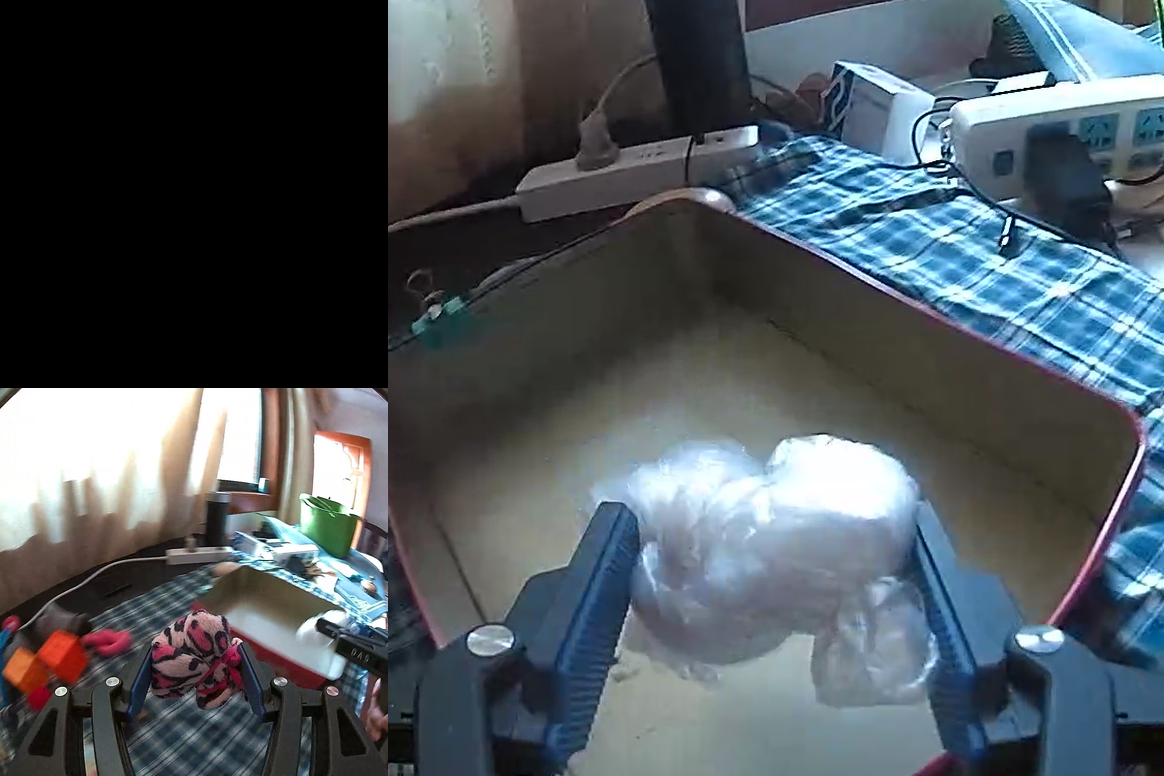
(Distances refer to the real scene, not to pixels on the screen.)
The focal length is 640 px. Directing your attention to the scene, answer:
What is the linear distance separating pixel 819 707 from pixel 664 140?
0.443 metres

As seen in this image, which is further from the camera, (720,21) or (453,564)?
(720,21)

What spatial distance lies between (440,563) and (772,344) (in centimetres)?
17.2

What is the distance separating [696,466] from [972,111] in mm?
371

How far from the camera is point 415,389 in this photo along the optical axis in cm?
24.9

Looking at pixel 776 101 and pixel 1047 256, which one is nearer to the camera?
pixel 1047 256

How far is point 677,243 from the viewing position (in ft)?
1.009

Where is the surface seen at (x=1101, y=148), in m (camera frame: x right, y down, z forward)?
(0.237, -0.170, 0.393)

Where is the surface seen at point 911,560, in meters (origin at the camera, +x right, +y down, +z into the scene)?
(0.023, 0.030, 0.105)

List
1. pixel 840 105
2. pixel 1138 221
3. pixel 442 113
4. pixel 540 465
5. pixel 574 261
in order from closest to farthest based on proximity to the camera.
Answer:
1. pixel 540 465
2. pixel 574 261
3. pixel 1138 221
4. pixel 442 113
5. pixel 840 105

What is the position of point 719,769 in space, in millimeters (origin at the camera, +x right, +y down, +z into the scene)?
(-15, 110, 158)

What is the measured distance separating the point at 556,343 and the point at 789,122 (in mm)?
394

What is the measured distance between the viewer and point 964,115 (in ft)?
1.285

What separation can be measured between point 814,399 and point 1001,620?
0.605ft

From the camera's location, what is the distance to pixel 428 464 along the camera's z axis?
25.5cm

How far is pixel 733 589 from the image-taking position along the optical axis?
105 millimetres

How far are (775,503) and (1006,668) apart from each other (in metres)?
0.048

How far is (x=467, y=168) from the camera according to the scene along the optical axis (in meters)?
0.510

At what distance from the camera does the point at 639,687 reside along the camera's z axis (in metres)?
0.180

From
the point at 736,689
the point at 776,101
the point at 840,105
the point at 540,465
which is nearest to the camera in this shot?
the point at 736,689

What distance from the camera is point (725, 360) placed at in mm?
289

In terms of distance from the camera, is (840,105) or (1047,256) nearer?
(1047,256)

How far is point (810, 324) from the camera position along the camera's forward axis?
0.900 feet
